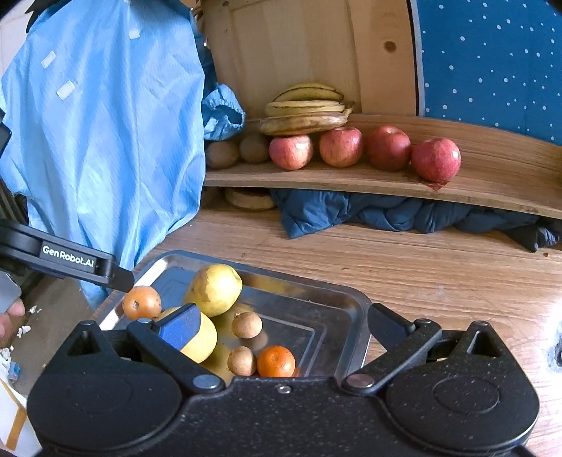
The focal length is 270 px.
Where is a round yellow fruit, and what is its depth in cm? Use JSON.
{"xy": [215, 288], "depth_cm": 24.4}
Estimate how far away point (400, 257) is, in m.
0.296
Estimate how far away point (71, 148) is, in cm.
24.8
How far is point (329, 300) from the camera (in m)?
0.258
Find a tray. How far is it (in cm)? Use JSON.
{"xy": [319, 319], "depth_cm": 24.7}
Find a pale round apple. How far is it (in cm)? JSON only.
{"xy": [289, 153], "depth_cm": 34.8}
